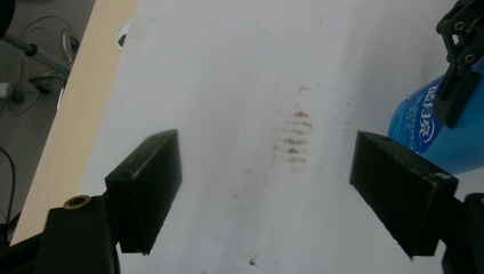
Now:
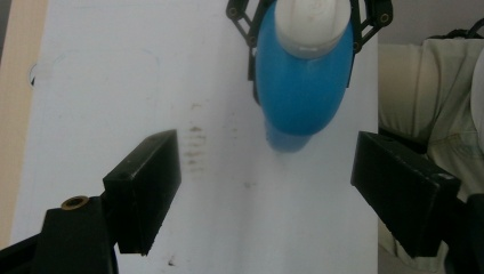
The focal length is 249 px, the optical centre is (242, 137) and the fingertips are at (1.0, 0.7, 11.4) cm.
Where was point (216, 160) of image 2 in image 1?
[321, 152]
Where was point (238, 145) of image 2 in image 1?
[349, 139]
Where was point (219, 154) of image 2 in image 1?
[326, 147]
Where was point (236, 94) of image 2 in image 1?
[354, 82]
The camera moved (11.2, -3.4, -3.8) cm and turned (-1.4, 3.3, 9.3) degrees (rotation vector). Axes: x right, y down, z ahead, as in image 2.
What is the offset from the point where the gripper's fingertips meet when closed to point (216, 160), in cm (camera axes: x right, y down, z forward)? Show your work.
Same point in image 1: (321, 152)
Lens distortion: small
Without the rotation = (321, 152) rotated by (1.4, -3.3, -9.3) degrees = (306, 134)
Parallax in x = 306 - 216 = 90 px
Pixels from centre = 306 - 242 = 64 px
Depth = (focal length * move right - pixels from centre * move ahead) / parallax = (249 * 11.2 - 64 * (-3.8)) / 90 = (2788.8 - (-243.2)) / 90 = 3032 / 90 = 33.7 cm
Right of the camera = (x - centre x) * depth / focal length = (216 - 242) * 33.7 / 249 = -3.5 cm
Down from the camera = (y - centre y) * depth / focal length = (160 - 137) * 33.7 / 249 = 3.1 cm
From the fingertips = (right, down, depth) - fingertips = (-3.5, 3.1, 33.7) - (1.0, 0.7, 11.4) = (-4.5, 2.4, 22.3) cm
Would closing now pinch that exact spot? no
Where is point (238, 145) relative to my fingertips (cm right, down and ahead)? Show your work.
Same point in image 1: (349, 139)
Lens distortion: small
Without the rotation = (349, 139) rotated by (1.4, -3.3, -9.3) degrees = (331, 117)
Parallax in x = 331 - 238 = 93 px
Pixels from centre = 331 - 242 = 89 px
Depth = (focal length * move right - pixels from centre * move ahead) / parallax = (249 * 11.2 - 89 * (-3.8)) / 93 = (2788.8 - (-338.2)) / 93 = 3127 / 93 = 33.6 cm
Right of the camera = (x - centre x) * depth / focal length = (238 - 242) * 33.6 / 249 = -0.5 cm
Down from the camera = (y - centre y) * depth / focal length = (145 - 137) * 33.6 / 249 = 1.1 cm
From the fingertips = (right, down, depth) - fingertips = (-0.5, 1.1, 33.6) - (1.0, 0.7, 11.4) = (-1.5, 0.4, 22.2) cm
Would closing now pinch that exact spot? no
